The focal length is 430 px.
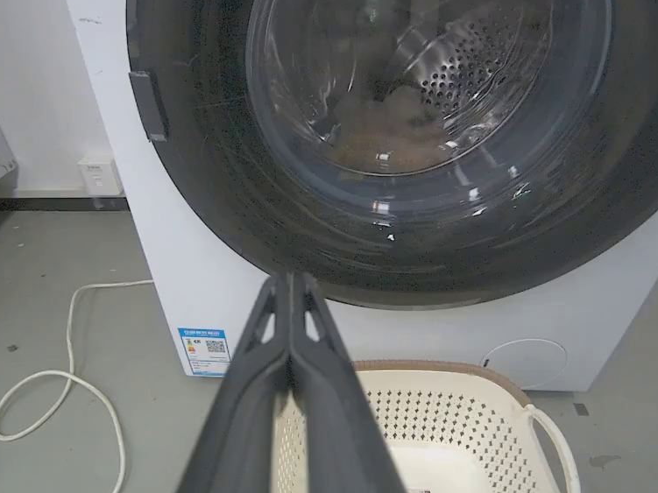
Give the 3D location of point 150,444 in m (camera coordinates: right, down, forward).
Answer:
(-0.263, 0.293, 0.602)

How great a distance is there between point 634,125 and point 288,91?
0.990 ft

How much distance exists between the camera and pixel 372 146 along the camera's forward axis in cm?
46.0

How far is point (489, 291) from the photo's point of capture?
46.9cm

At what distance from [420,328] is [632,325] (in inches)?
18.74

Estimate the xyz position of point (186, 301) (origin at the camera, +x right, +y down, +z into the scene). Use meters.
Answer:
(-0.193, 0.075, 0.565)

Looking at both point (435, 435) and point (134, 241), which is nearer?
point (435, 435)

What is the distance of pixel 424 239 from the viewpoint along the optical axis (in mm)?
453

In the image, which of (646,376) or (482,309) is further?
(646,376)

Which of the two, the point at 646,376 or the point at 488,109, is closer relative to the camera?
the point at 488,109

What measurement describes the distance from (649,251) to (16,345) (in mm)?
1005

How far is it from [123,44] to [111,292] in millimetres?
638

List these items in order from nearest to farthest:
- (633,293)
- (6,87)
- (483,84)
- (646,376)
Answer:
(483,84) → (633,293) → (646,376) → (6,87)

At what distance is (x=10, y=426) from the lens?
0.624 meters

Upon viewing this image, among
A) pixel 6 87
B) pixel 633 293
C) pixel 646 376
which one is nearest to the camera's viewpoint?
pixel 633 293

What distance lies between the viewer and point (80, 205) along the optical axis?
3.765ft

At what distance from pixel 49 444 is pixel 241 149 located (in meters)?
0.552

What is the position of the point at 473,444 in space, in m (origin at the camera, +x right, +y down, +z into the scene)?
(0.192, 0.266, 0.576)

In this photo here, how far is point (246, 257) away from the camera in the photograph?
1.550 ft

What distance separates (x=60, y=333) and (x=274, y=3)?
0.736 metres

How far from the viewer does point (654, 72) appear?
0.346 m

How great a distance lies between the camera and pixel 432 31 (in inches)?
15.40

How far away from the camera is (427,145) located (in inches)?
17.90
